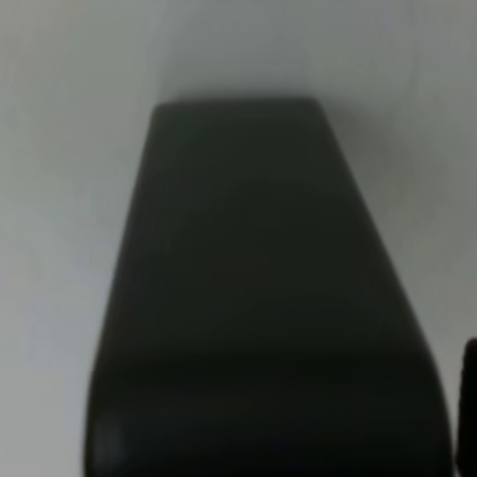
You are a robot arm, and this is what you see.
Could you work out the full three-part move from my fingertips to the dark bottle at 258,295 (millimetres)?
Answer:
Estimate: 4 millimeters to the right, 27 millimeters up and 21 millimeters back.
